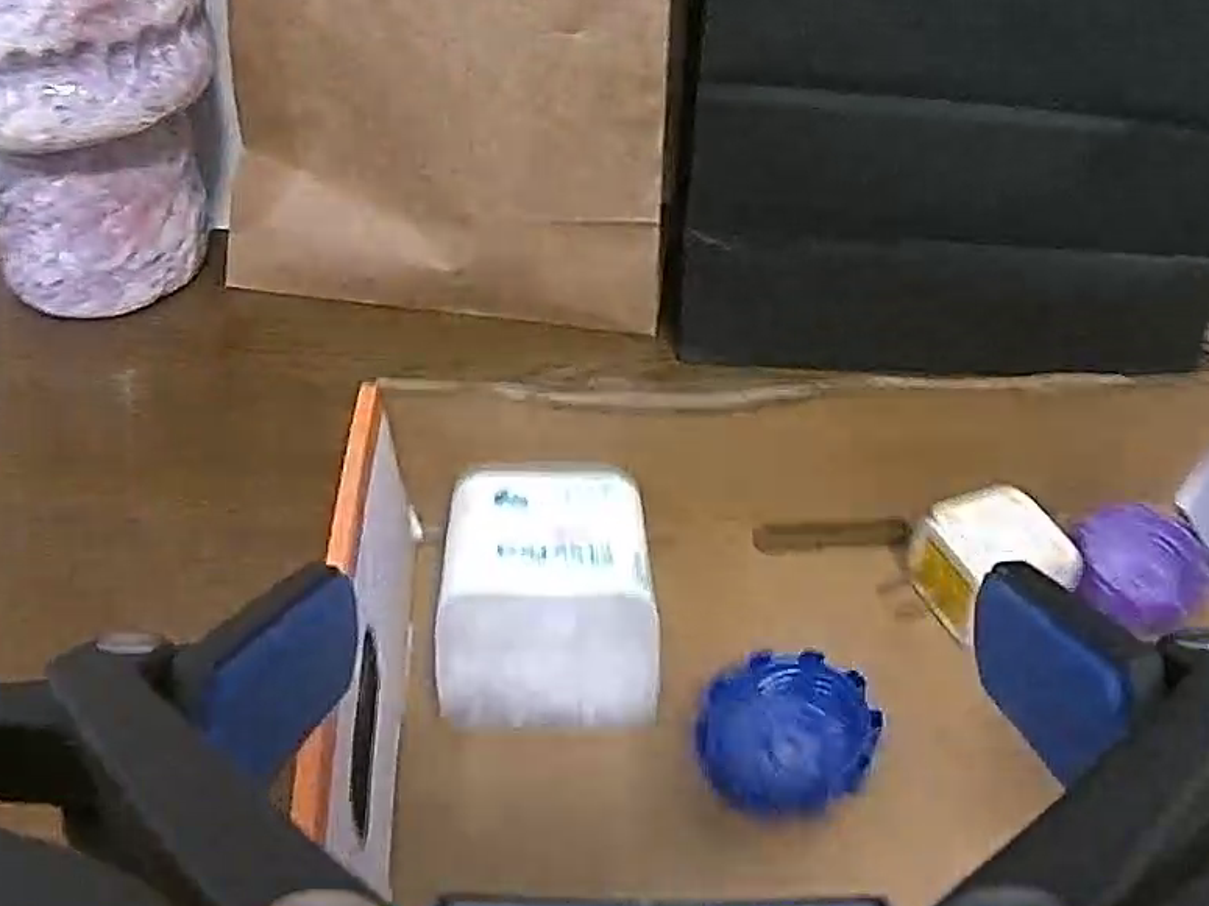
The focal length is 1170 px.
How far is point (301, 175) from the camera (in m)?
0.52
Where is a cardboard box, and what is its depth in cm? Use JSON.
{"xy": [832, 407], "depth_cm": 39.1}
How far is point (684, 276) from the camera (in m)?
0.50
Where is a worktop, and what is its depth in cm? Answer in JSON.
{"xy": [52, 407], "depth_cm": 44.5}
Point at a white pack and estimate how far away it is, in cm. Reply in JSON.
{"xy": [546, 596], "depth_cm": 33.0}
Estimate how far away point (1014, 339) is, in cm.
51.5
